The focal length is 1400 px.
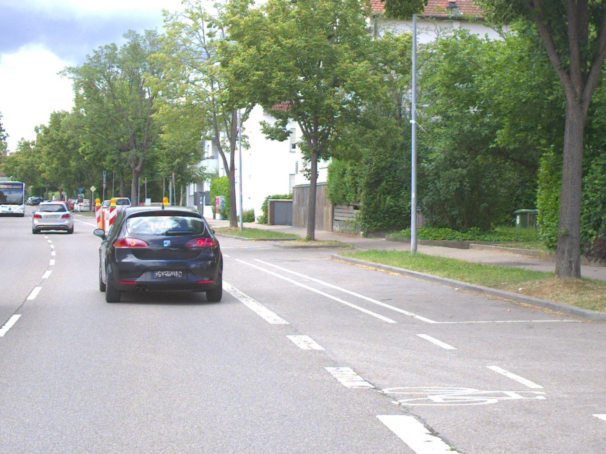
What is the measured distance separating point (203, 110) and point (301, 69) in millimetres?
22040

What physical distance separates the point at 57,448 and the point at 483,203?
37078mm

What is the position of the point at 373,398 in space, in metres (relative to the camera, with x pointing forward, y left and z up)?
(10.93, -0.55, -1.33)

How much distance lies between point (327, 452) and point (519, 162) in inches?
1227

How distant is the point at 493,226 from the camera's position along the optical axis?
45.2m

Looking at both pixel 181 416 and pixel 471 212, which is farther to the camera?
pixel 471 212

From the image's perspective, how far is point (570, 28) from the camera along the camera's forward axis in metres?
21.7

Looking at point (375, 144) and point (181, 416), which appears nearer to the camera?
point (181, 416)

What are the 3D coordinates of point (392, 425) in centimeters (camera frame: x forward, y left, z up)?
(971, -62, -136)

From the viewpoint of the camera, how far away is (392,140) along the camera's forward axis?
44.7 metres

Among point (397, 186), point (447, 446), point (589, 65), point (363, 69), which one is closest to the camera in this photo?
point (447, 446)

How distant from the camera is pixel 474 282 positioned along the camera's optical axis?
2488 cm

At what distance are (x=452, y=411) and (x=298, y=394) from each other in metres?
1.39

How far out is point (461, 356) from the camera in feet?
46.5

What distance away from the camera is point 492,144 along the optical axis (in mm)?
38253

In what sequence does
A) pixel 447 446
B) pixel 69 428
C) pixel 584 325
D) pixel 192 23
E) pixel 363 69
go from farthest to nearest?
pixel 192 23 > pixel 363 69 > pixel 584 325 > pixel 69 428 > pixel 447 446

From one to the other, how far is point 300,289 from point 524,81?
7506 millimetres

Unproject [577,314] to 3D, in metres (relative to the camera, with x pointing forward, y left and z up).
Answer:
(18.53, -3.62, -1.14)

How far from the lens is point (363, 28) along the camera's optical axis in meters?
45.4

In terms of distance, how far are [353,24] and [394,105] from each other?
7.94 m

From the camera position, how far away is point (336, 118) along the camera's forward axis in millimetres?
43618

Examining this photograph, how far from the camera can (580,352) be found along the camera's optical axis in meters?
14.4
